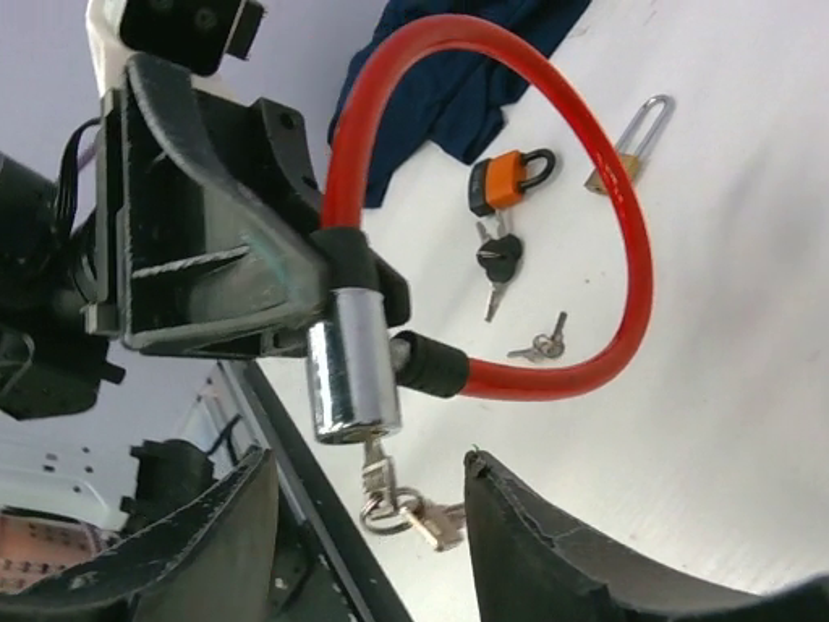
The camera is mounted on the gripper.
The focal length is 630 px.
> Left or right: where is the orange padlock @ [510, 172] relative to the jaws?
right
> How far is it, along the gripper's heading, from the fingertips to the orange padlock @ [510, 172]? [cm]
35.7
